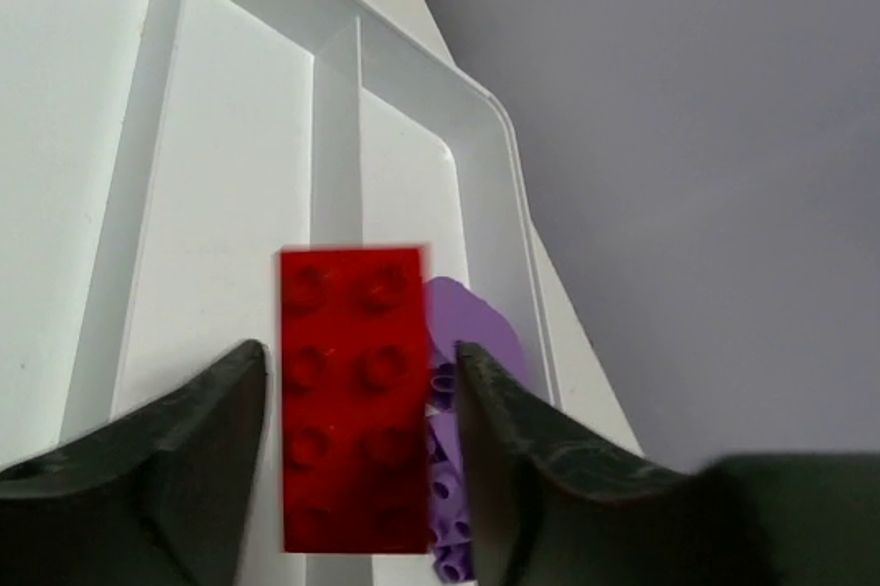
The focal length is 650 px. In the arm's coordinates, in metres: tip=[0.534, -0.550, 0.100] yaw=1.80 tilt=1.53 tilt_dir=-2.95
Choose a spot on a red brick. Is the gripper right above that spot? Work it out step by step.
Red brick: pixel (356, 400)
Where the gripper would land: (359, 355)
Gap right in the image ≈ -0.006 m
Gap up in the image ≈ -0.015 m
Image right, in the arm's axes = (cos(yaw), sin(yaw)) = (cos(1.80), sin(1.80)) = (-0.227, 0.974)
Image up, in the arm's axes = (-sin(yaw), cos(yaw)) = (-0.974, -0.227)
Move = gap right × image right + gap up × image up = -0.006 × (-0.227, 0.974) + (-0.015) × (-0.974, -0.227) = (0.016, -0.002) m
New position = tip + move = (0.534, -0.550) + (0.016, -0.002) = (0.550, -0.552) m
Distance to move = √(0.016² + (-0.002)²) = 0.016 m
Lined up (within 0.02 m)? 0.016 < 0.02, so yes
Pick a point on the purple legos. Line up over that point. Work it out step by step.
Purple legos: pixel (478, 315)
Where the gripper would land: (359, 355)
Gap right in the image ≈ 0.096 m
Gap up in the image ≈ 0.071 m
Image right, in the arm's axes = (cos(yaw), sin(yaw)) = (cos(1.80), sin(1.80)) = (-0.227, 0.974)
Image up, in the arm's axes = (-sin(yaw), cos(yaw)) = (-0.974, -0.227)
Move = gap right × image right + gap up × image up = 0.096 × (-0.227, 0.974) + 0.071 × (-0.974, -0.227) = (-0.091, 0.077) m
New position = tip + move = (0.534, -0.550) + (-0.091, 0.077) = (0.443, -0.473) m
Distance to move = √((-0.091)² + 0.077²) = 0.119 m
Lined up before moving (within 0.02 m)? 0.119 ≥ 0.02, so no
